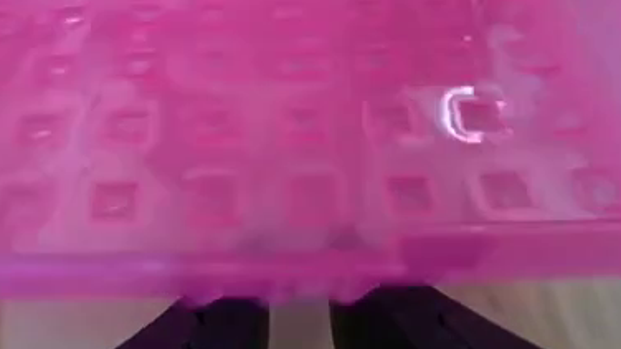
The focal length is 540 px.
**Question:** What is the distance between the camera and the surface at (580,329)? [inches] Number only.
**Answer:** 4.7

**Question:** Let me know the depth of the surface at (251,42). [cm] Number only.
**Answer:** 14.6

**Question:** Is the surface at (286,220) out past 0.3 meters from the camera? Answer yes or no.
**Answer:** No.

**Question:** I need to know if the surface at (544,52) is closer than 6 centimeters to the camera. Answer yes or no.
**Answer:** No.

